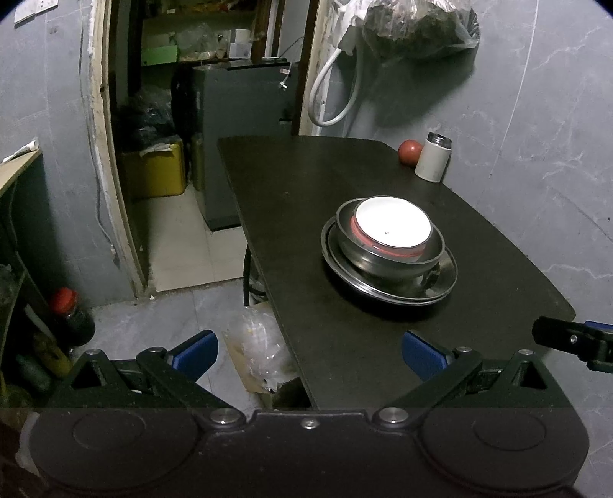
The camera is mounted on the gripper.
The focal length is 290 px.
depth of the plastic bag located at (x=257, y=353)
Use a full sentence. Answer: The plastic bag located at (x=257, y=353) has a depth from the camera of 26.2 inches.
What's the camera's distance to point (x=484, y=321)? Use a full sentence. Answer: As far as I can tell, point (x=484, y=321) is 11.8 inches from the camera.
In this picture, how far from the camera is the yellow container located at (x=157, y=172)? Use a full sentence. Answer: The distance from the camera to the yellow container located at (x=157, y=172) comes out to 60.9 inches.
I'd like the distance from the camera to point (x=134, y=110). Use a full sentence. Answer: The camera is separated from point (x=134, y=110) by 51.6 inches.
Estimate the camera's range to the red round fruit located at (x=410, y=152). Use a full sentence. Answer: Relative to the camera, the red round fruit located at (x=410, y=152) sits at a depth of 24.5 inches.
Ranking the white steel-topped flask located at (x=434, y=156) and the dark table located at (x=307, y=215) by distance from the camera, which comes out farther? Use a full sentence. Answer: Of the white steel-topped flask located at (x=434, y=156) and the dark table located at (x=307, y=215), the camera is farther from the white steel-topped flask.
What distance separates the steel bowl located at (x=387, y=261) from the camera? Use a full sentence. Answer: In this image, the depth of the steel bowl located at (x=387, y=261) is roughly 10.8 inches.
